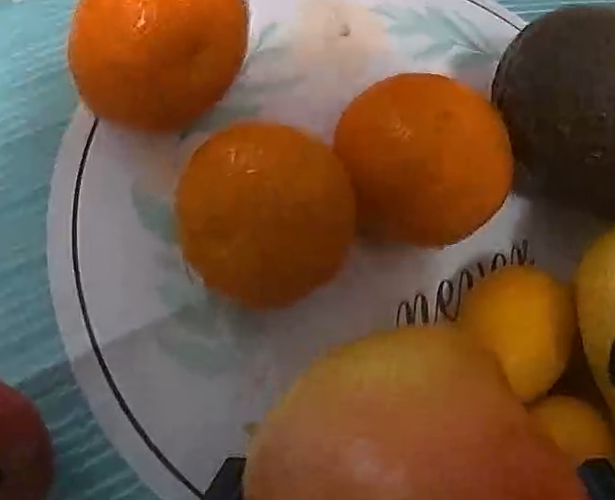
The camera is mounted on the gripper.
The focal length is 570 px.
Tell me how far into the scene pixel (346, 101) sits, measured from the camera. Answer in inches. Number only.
6

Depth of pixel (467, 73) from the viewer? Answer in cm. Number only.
18

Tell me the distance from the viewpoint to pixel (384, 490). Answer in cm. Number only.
7

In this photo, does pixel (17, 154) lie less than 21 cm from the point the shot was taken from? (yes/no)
Yes

